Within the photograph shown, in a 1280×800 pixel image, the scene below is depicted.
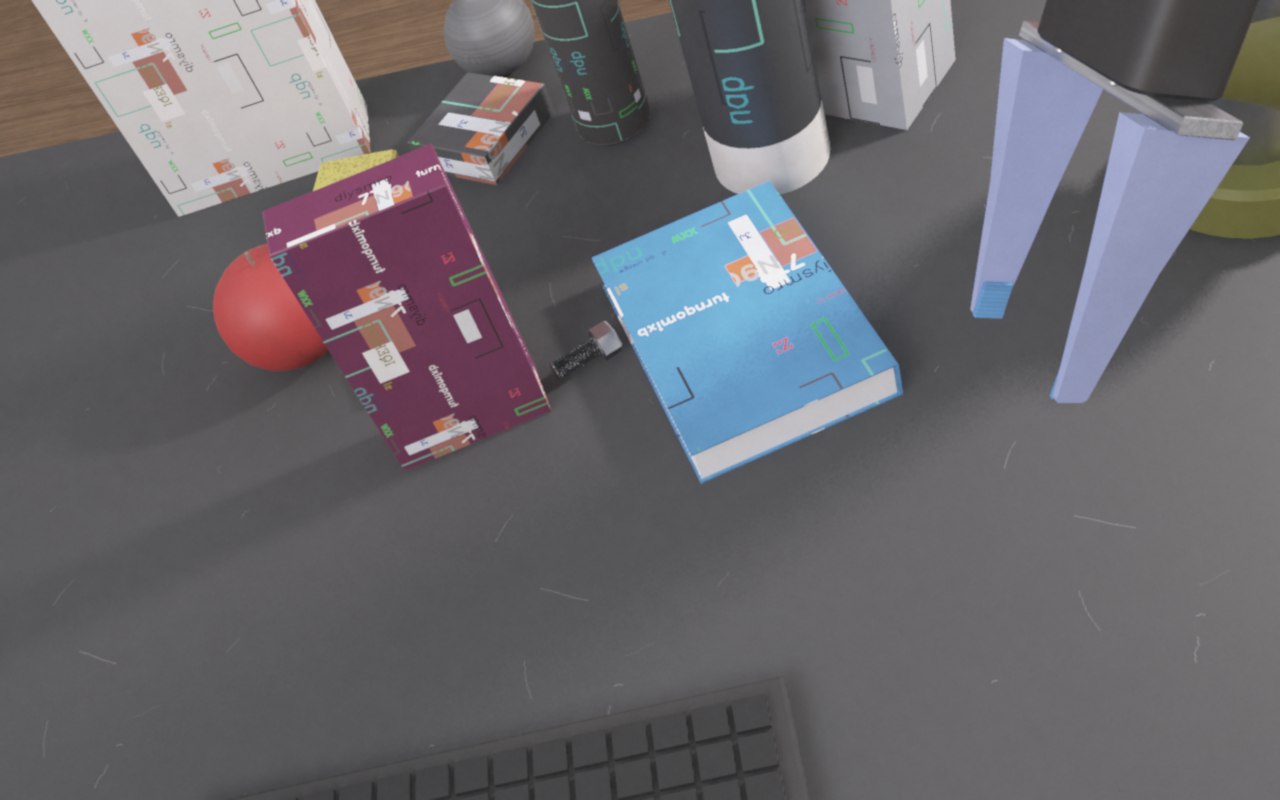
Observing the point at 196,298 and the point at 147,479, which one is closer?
the point at 147,479

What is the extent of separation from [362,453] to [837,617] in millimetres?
307

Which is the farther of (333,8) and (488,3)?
(333,8)

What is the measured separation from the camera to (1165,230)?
16.84 inches

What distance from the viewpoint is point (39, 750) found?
2.342 ft

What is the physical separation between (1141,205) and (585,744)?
346mm

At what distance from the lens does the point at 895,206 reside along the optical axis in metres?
0.817

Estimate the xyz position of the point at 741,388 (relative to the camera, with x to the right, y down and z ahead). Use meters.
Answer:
(0.054, -0.006, 0.721)

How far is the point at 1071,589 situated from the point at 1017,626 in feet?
0.104

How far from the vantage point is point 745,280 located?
2.534ft

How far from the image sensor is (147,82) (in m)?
0.913

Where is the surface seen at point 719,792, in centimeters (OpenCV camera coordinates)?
(3.5, 17.1, 58.6)

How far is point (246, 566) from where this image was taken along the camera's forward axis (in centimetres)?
76.1

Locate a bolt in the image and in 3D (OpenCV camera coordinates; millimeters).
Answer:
(589, 350), at (-29, -29, 785)

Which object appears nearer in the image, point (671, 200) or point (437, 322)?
point (437, 322)

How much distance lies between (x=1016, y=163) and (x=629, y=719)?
305 mm

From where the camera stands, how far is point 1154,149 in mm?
406

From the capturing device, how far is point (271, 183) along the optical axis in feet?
3.246
